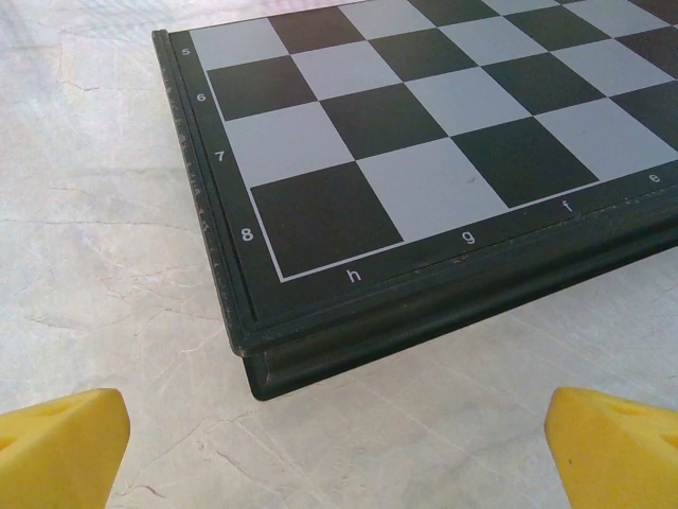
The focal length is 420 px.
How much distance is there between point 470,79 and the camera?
0.186m

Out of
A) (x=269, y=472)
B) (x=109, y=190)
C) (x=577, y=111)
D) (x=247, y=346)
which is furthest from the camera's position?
(x=109, y=190)

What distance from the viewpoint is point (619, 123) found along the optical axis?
169mm

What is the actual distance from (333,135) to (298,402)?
0.325ft

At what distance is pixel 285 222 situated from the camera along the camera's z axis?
135 mm

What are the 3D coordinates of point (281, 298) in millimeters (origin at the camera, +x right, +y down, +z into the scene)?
(-15, 12, 117)

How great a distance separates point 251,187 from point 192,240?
0.173 ft

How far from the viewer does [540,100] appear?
17.8 cm

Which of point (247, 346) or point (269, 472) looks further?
point (269, 472)

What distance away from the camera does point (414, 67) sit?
0.191 meters

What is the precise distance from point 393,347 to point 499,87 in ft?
0.405

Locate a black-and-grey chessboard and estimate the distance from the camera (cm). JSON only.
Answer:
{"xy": [445, 159], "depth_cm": 15.4}

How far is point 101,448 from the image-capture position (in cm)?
8.3

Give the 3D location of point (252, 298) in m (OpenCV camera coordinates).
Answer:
(-0.023, 0.012, 0.117)

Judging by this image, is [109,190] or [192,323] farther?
[109,190]

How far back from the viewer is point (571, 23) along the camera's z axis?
219 mm

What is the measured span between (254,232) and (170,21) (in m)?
0.254

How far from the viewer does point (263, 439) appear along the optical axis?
0.439 ft
